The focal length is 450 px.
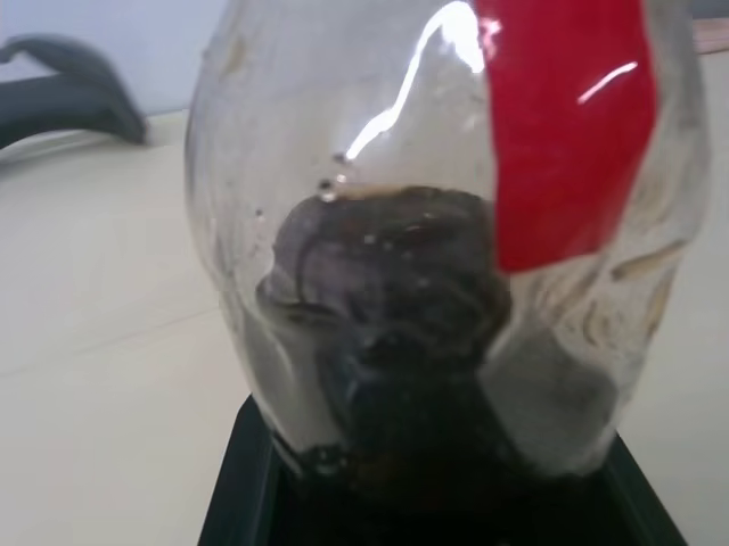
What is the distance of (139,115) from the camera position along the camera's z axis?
0.44 meters

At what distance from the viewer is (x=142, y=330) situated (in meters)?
0.23

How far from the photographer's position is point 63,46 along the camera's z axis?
372 millimetres

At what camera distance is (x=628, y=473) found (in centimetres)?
7.5

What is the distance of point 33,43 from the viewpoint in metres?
0.38

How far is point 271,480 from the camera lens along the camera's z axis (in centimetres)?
6.1

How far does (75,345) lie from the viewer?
224mm

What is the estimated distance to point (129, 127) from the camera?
0.44 metres

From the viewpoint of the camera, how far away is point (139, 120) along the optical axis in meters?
0.44
